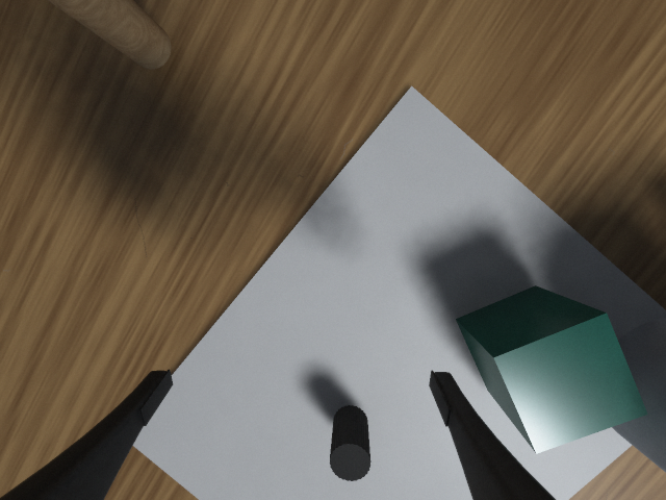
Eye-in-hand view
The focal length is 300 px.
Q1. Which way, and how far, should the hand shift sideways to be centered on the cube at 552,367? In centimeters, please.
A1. It's 10.2 cm right.

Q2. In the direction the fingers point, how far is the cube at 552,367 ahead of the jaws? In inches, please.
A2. Approx. 0.4 in.

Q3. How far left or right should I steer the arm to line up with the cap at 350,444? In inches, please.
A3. Close to 0.8 in right.

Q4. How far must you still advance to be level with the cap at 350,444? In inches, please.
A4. Still 0.8 in.

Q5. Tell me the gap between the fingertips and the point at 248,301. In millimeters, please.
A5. Close to 78 mm.

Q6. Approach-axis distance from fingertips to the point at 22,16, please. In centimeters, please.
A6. 11.5 cm along the approach axis.

